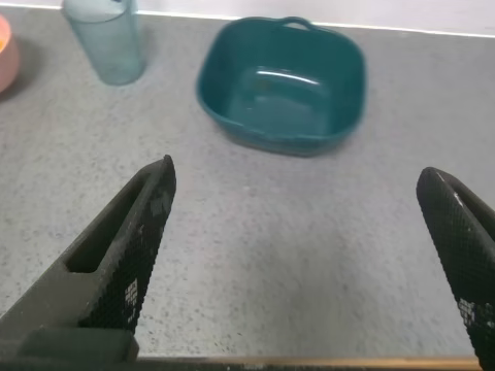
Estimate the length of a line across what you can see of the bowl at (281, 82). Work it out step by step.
True size ≈ 21.1 cm
Edge pixels: (202, 67), (363, 100)
Size in pixels = √((363 - 202)² + (100 - 67)²) = 164 px
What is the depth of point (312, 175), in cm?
44.9
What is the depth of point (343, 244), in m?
0.402
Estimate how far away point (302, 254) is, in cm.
39.2
